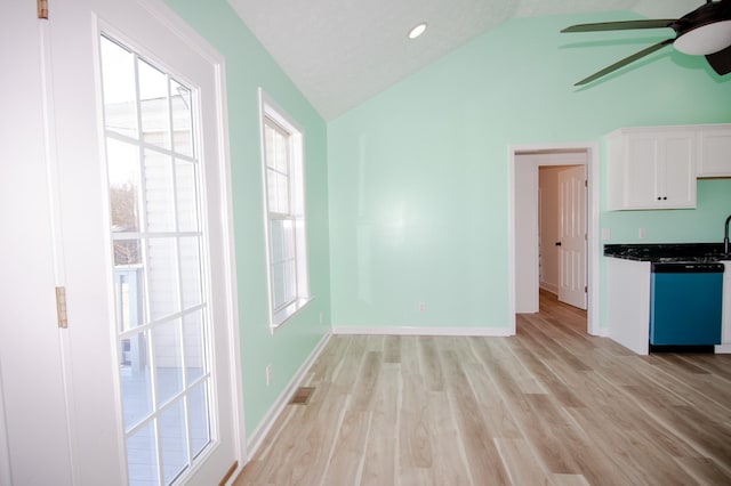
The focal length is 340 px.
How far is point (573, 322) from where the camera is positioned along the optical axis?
14.6ft

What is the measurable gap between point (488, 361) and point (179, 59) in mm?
3326

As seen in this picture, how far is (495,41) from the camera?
3.89 m

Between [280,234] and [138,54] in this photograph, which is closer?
[138,54]

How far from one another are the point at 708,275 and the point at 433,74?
136 inches

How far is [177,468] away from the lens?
141 cm

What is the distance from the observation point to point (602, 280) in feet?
12.8

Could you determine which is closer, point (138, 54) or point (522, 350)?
point (138, 54)

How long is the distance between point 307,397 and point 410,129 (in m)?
3.10

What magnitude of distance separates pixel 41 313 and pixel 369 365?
2684 millimetres

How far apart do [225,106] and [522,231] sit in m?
4.30

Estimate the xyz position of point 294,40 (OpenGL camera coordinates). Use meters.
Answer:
(-0.50, 1.43, -2.38)

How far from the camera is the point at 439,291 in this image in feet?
13.4

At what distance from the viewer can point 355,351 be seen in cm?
361

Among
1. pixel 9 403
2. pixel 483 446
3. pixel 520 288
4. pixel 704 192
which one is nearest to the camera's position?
pixel 9 403

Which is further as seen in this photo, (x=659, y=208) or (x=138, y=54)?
(x=659, y=208)

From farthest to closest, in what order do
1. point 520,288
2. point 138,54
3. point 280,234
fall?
point 520,288
point 280,234
point 138,54

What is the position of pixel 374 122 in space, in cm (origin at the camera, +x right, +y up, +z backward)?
(10, 146, -408)

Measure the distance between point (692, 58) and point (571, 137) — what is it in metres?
1.46

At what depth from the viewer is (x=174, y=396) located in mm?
1392

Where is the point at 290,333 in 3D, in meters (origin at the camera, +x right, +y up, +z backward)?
(-0.61, -0.74, -2.75)

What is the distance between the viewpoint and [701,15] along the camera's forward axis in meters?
1.74

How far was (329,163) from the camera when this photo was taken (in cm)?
417
